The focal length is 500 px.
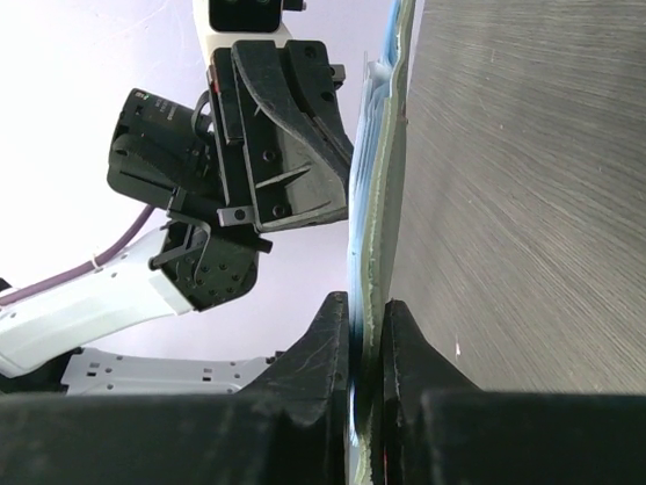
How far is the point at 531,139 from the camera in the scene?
0.323 m

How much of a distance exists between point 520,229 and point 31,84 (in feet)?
2.099

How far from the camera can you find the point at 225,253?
374mm

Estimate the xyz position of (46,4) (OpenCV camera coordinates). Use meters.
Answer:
(-0.327, -0.286, 0.641)

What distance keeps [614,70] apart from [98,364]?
1.585 ft

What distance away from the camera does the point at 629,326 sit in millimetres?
220

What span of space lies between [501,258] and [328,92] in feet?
0.589

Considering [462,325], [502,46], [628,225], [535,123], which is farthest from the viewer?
[462,325]

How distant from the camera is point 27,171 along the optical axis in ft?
2.380

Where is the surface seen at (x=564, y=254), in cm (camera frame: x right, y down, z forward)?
(14.0, 0.7, 27.6)

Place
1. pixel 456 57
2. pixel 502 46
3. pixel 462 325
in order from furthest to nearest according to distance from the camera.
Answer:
1. pixel 456 57
2. pixel 462 325
3. pixel 502 46

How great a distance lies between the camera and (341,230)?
806 millimetres

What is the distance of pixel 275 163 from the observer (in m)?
0.267

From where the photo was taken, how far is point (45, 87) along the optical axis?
2.238 feet

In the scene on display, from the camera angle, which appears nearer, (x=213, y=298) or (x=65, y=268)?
(x=213, y=298)

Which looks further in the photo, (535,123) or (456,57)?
(456,57)

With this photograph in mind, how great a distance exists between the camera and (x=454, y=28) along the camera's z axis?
1.588 feet

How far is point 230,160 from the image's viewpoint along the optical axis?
282 mm

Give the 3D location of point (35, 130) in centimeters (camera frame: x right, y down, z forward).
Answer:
(-37.4, -14.7, 70.3)

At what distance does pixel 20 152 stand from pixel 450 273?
0.597 metres

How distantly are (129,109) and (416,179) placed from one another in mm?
330

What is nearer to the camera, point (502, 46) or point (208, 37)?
point (208, 37)

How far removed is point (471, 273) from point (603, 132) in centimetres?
17.9
